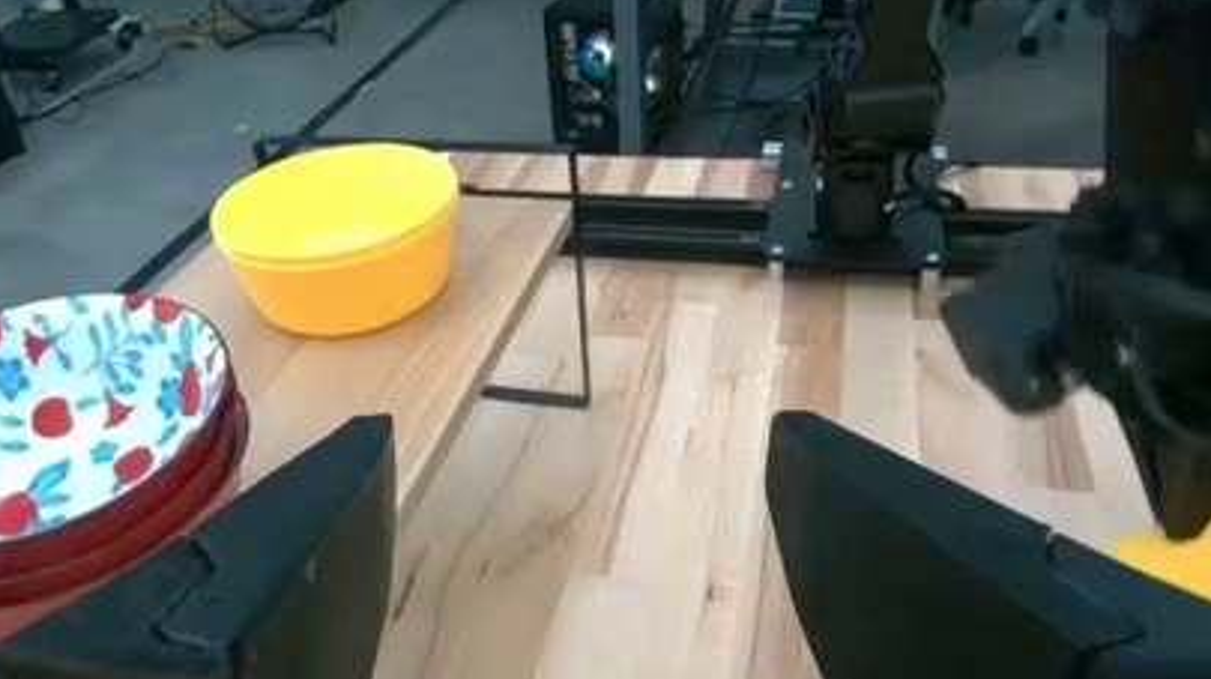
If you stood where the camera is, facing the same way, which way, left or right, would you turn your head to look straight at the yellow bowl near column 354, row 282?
left
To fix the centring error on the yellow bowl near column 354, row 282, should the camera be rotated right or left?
left
